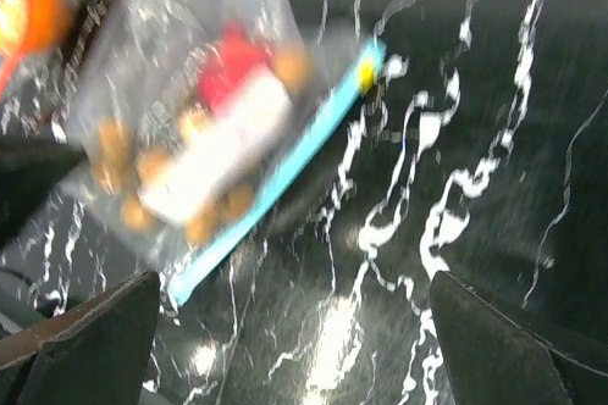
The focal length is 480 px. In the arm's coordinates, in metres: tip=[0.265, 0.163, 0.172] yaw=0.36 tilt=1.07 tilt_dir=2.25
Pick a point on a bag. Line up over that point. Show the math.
Bag: pixel (167, 94)
Where the gripper would land: (428, 277)
Error right in the picture ≈ -0.211 m
Error up in the picture ≈ 0.153 m
Picture right, in the arm's axes = (cos(yaw), sin(yaw)) = (cos(0.36), sin(0.36)) = (0.936, 0.352)
Picture up, in the arm's axes = (-sin(yaw), cos(yaw)) = (-0.352, 0.936)
Move = error right × picture right + error up × picture up = -0.211 × (0.936, 0.352) + 0.153 × (-0.352, 0.936) = (-0.251, 0.069) m
New position = tip + move = (0.265, 0.163) + (-0.251, 0.069) = (0.014, 0.232) m
Length of the move = √((-0.251)² + 0.069²) = 0.260 m
Lined up before moving (within 0.02 m)? 0.260 ≥ 0.02, so no
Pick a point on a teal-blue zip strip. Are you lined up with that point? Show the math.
Teal-blue zip strip: pixel (333, 110)
Where the gripper would land: (428, 277)
Error right in the picture ≈ -0.053 m
Error up in the picture ≈ 0.109 m
Picture right, in the arm's axes = (cos(yaw), sin(yaw)) = (cos(0.36), sin(0.36)) = (0.936, 0.352)
Picture up, in the arm's axes = (-sin(yaw), cos(yaw)) = (-0.352, 0.936)
Move = error right × picture right + error up × picture up = -0.053 × (0.936, 0.352) + 0.109 × (-0.352, 0.936) = (-0.088, 0.083) m
New position = tip + move = (0.265, 0.163) + (-0.088, 0.083) = (0.177, 0.246) m
Length of the move = √((-0.088)² + 0.083²) = 0.121 m
Lined up (within 0.02 m)? 0.121 ≥ 0.02, so no
